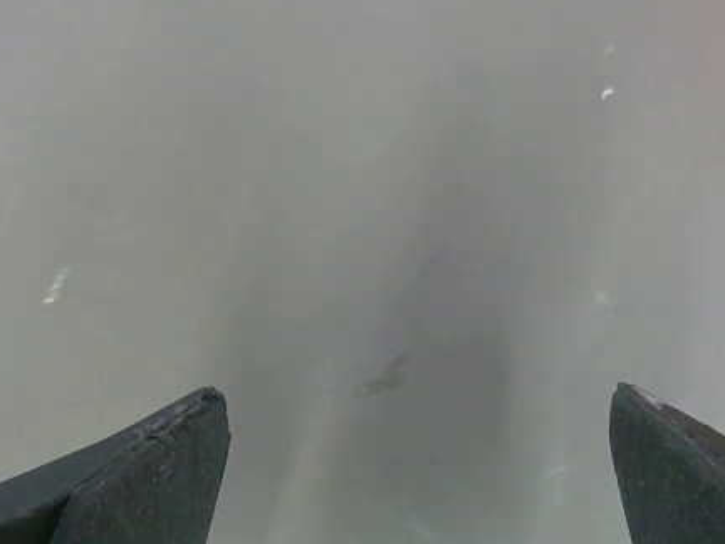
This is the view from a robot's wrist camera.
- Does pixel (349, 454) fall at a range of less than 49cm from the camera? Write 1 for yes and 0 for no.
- 1
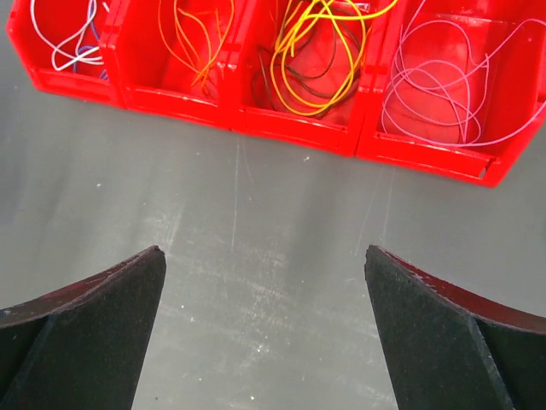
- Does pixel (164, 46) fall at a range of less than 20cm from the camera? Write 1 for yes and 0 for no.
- 0
